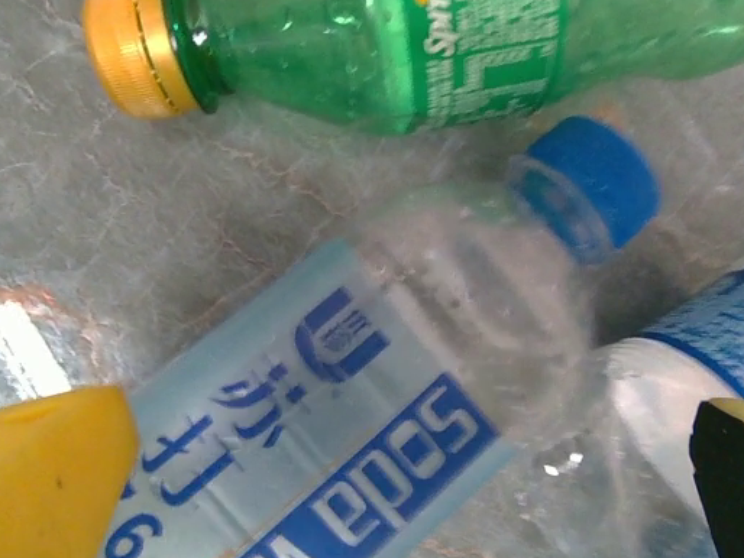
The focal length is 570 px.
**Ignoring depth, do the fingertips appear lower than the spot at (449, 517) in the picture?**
No.

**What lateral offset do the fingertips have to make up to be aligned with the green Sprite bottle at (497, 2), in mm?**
Right by 15 millimetres.

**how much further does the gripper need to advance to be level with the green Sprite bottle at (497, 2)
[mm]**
41 millimetres.

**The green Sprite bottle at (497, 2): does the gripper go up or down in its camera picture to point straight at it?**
Up.

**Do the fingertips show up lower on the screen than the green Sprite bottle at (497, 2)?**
Yes.

